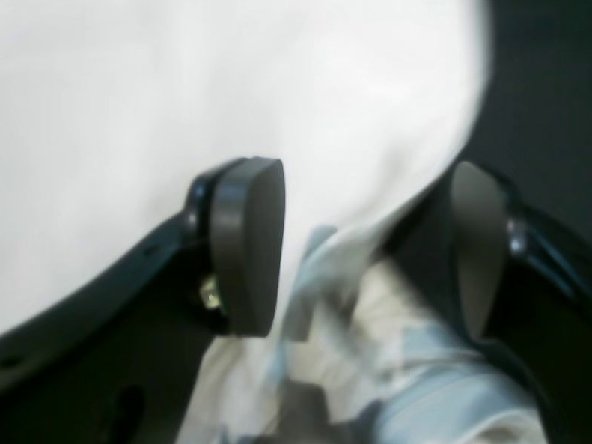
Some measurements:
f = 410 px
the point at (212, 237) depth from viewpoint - 8.5 centimetres
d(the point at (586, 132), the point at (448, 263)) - 8.7 centimetres
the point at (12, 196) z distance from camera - 25.1 centimetres
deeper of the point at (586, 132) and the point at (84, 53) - the point at (84, 53)
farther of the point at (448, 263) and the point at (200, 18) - the point at (200, 18)
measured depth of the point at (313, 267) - 20.0 centimetres
